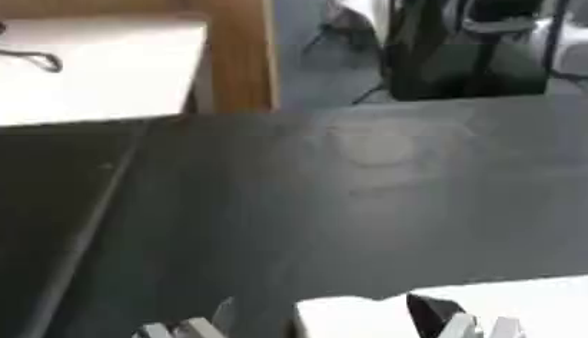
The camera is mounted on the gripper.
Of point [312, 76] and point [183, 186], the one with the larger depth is point [312, 76].
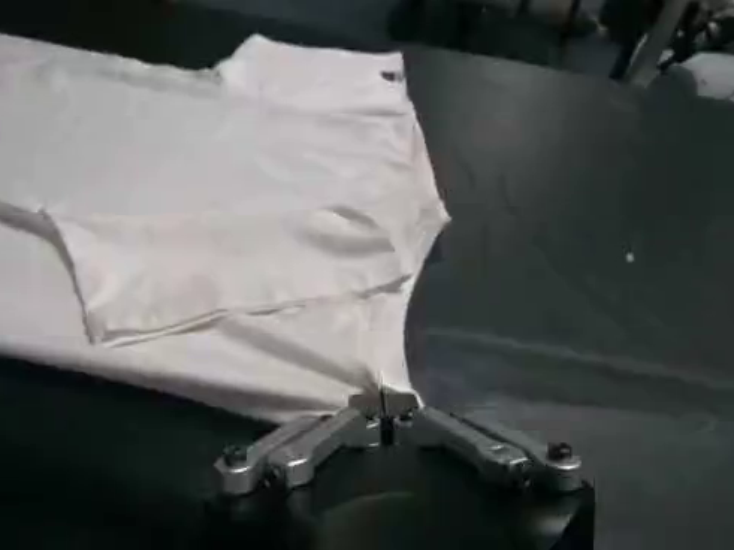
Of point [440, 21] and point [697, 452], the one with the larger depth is point [440, 21].
